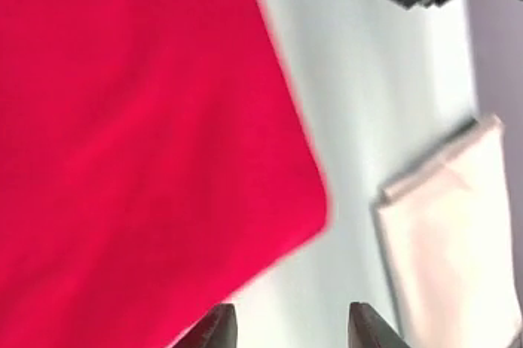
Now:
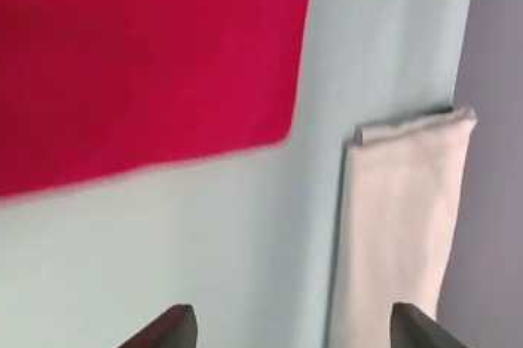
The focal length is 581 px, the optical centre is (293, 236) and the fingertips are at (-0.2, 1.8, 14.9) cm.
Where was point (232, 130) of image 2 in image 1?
[278, 233]
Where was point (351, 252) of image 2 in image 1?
[403, 287]
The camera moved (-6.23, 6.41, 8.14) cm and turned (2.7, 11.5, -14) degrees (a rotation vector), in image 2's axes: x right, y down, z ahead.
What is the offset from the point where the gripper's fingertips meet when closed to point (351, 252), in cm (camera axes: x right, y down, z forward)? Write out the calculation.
Same point in image 1: (403, 287)
Lens distortion: small
Without the rotation = (403, 287) rotated by (-2.7, -11.5, 14) degrees = (268, 324)
Shift in x = 268 − 351 = -83 px
Pixels from centre = 268 − 293 = -25 px
Depth = (focal length × move right − pixels from centre × move ahead) / shift = (581 × (-6.23) − (-25) × 8.14) / (-83) = (-3619.63 − (-203.5)) / (-83) = -3416.13 / (-83) = 41.2 cm
Right of the camera = (x − centre x) × depth / focal length = (351 − 293) × 41.2 / 581 = 4.1 cm
Down from the camera = (y − centre y) × depth / focal length = (252 − 236) × 41.2 / 581 = 1.1 cm
Offset = (right, down, depth) − fingertips = (4.1, 1.1, 41.2) − (-0.2, 1.8, 14.9) = (4.3, -0.7, 26.3) cm
If I closed now, would that point be between the fingertips? no
